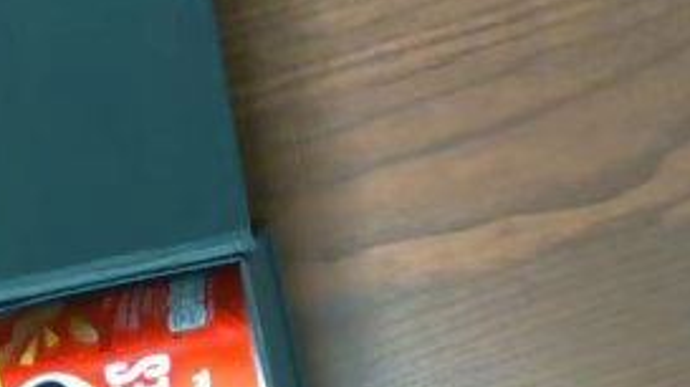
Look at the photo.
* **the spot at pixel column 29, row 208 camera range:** 0.21 meters.
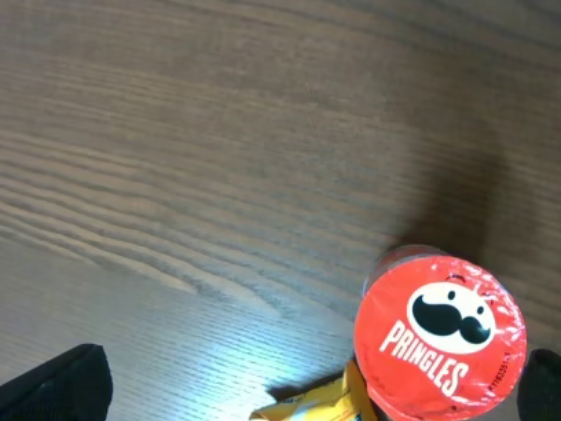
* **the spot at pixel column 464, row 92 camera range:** 0.28 meters.
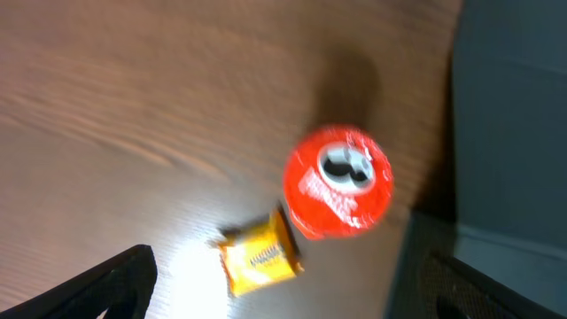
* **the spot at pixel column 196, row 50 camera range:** 0.28 meters.
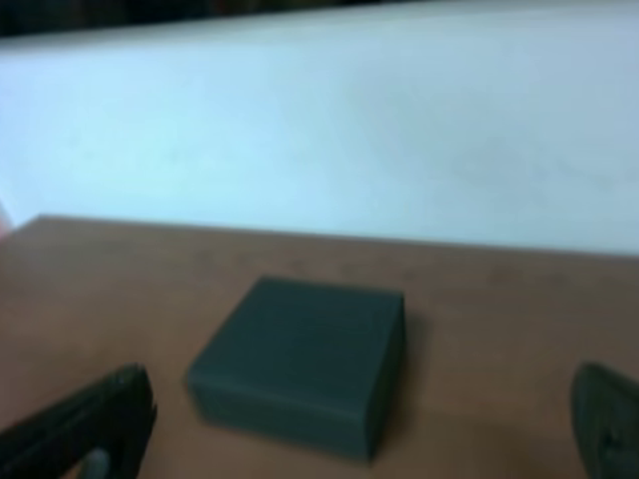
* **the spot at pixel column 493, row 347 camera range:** 0.53 meters.
